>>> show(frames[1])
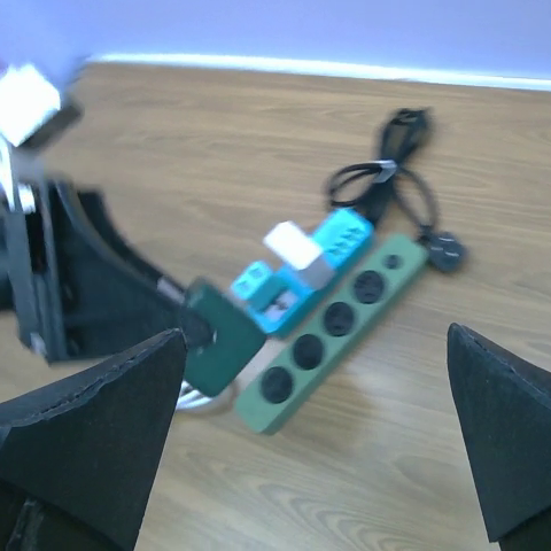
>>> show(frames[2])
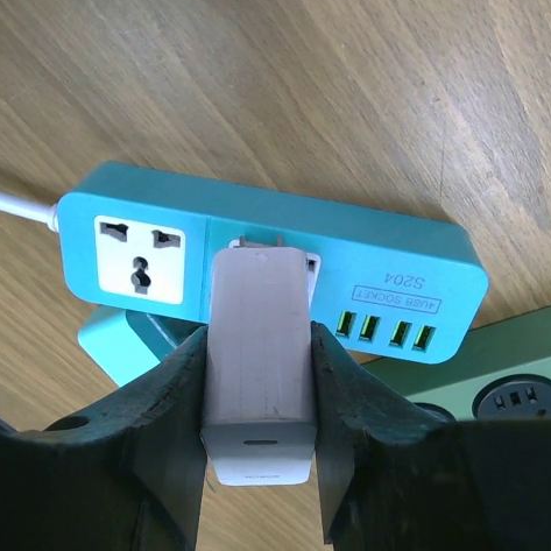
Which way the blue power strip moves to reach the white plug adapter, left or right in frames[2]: left.
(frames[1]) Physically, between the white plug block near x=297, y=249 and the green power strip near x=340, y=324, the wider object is the green power strip.
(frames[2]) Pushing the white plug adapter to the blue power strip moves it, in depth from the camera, farther
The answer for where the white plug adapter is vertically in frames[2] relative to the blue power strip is down.
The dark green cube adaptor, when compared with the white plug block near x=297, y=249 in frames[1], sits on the left.
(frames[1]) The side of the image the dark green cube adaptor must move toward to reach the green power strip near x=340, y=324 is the right.
